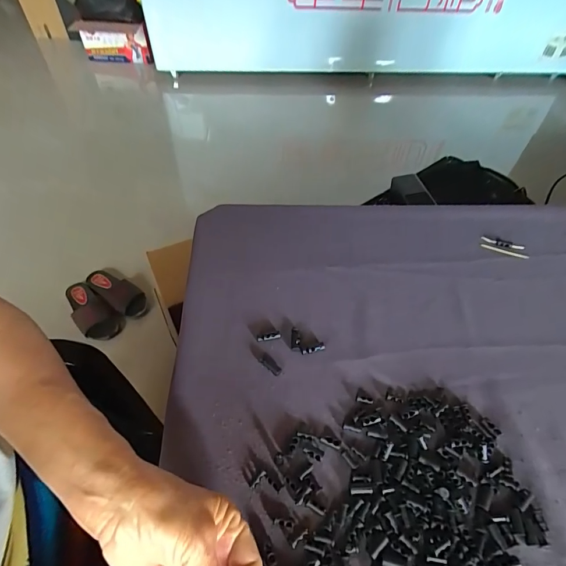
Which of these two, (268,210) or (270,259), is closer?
(270,259)

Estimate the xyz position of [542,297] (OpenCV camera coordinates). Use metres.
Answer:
(0.313, 0.018, 0.432)

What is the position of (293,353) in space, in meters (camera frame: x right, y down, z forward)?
(0.011, 0.072, 0.368)

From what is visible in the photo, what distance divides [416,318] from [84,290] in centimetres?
96.8

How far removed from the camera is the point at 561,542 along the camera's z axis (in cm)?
27.8

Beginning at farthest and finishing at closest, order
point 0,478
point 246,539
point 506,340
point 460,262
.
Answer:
point 460,262, point 506,340, point 0,478, point 246,539

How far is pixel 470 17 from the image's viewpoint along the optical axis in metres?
1.971

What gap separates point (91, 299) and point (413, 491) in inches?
39.55

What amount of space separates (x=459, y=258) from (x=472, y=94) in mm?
2399

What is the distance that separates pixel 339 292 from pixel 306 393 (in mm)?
134

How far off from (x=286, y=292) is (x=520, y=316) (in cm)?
27.1

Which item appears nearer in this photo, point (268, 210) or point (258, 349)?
point (258, 349)

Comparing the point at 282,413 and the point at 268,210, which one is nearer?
the point at 282,413

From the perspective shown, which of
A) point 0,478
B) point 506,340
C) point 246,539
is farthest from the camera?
point 506,340

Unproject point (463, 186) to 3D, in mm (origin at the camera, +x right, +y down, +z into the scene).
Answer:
(448, -241, 893)

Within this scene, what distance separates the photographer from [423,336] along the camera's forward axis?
1.287 ft

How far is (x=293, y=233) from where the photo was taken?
18.67 inches

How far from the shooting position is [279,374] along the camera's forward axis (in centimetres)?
35.4

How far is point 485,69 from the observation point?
2.268m

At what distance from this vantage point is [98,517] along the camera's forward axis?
222 millimetres

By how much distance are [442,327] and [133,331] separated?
33.06 inches

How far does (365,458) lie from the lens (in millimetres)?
308

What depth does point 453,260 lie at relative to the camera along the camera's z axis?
0.469 meters
